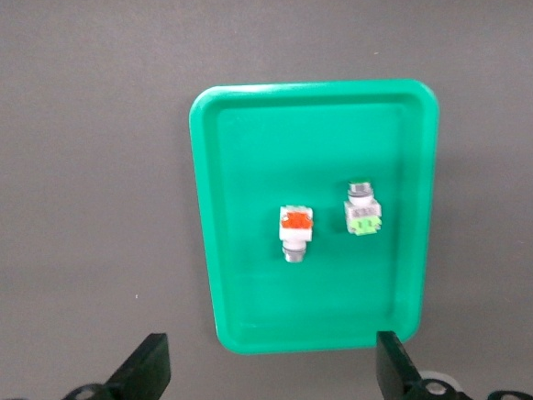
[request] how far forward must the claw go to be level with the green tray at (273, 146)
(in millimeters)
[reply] approximately 254 mm
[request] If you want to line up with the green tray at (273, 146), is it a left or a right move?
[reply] left
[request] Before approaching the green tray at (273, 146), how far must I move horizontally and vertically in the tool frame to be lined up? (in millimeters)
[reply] left by 16 mm; up by 126 mm
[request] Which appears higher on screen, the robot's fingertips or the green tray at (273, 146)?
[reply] the green tray at (273, 146)
